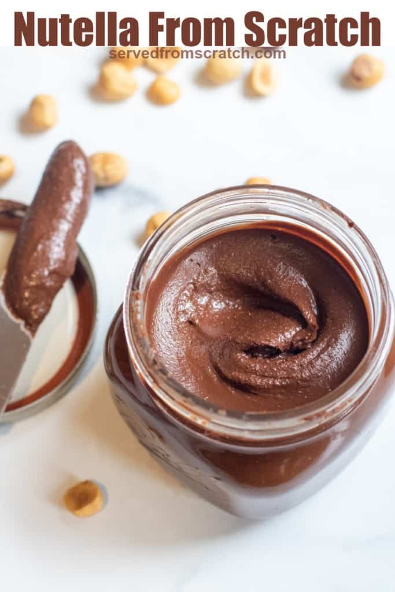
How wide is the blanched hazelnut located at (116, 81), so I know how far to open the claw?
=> About 1.3 cm
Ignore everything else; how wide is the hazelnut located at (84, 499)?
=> About 1.3 cm
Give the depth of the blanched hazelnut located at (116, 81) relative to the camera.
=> About 44.1 cm
